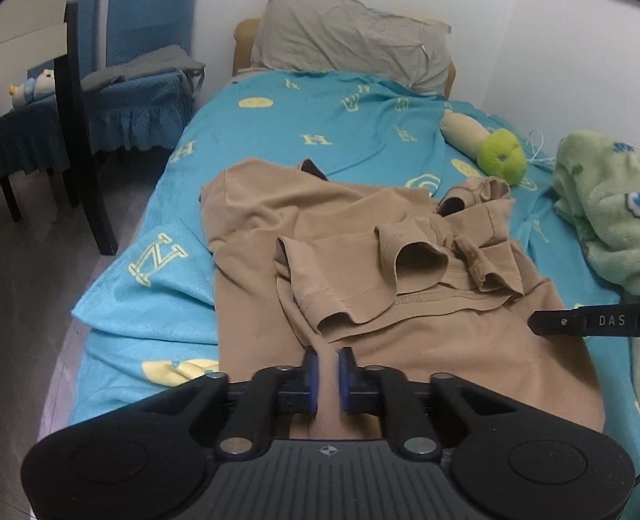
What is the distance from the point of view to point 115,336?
189 millimetres

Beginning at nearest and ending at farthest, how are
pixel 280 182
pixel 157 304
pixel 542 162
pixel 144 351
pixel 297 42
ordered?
pixel 144 351 < pixel 157 304 < pixel 280 182 < pixel 542 162 < pixel 297 42

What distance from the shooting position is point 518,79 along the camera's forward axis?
38.36 inches

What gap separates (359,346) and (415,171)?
32.3 centimetres

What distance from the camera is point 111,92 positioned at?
0.646m

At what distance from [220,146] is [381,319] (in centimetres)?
35.1

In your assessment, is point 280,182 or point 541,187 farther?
point 541,187

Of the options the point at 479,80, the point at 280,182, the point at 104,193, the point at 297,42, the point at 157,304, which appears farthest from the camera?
the point at 479,80

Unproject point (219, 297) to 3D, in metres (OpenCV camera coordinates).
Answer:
(-0.065, 0.024, 0.197)

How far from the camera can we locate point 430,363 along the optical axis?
162mm

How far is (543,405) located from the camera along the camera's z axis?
14.7cm

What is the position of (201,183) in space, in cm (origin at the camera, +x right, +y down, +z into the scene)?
(-13.4, -8.7, 33.3)

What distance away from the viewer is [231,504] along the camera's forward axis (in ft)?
0.132

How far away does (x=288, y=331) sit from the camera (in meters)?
0.176

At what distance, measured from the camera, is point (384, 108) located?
61.9 centimetres

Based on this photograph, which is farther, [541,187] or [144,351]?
[541,187]

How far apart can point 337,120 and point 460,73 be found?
1000mm

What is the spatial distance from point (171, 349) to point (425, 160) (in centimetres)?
43.6

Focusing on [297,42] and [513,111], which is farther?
[513,111]

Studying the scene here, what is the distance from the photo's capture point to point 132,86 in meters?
0.664

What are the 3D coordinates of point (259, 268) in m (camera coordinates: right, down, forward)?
(-0.040, 0.005, 0.207)

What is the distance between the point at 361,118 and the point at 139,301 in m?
0.503

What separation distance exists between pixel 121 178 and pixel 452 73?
1.354 metres
